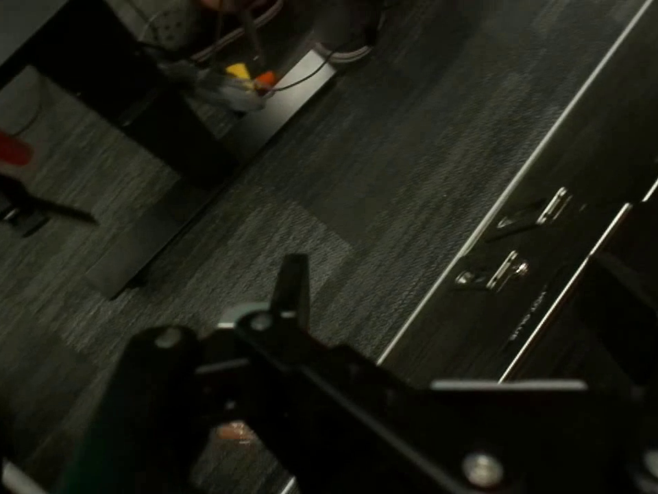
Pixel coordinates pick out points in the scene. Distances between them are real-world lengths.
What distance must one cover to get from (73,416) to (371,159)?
0.852 meters

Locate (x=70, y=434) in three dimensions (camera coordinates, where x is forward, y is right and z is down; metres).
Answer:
(1.103, -0.550, 0.400)

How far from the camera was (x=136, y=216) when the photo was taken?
1.129 meters

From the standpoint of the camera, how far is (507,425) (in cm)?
8.2

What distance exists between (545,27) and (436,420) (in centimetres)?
129.5

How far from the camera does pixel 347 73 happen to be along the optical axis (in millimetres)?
1146

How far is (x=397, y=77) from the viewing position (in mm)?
1144

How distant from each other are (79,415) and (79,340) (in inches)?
6.24

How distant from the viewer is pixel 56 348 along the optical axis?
1.115m

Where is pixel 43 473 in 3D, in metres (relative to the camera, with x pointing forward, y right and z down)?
(1.097, -0.601, 0.478)

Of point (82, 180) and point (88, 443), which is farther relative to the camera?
point (82, 180)

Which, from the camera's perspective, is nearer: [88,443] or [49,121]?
[88,443]

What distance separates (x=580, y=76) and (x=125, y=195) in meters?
1.069

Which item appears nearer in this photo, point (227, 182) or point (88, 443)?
point (88, 443)

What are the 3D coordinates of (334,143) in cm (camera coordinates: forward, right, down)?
(113.7, 1.4, -23.3)

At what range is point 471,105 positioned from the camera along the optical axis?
113.9 cm

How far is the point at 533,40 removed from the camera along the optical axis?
1.146 m

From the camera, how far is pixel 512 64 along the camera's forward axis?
114.3cm

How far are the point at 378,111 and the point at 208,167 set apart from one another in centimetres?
42.6

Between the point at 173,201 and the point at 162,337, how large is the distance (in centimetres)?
98.6

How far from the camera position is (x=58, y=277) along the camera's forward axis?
3.689 ft
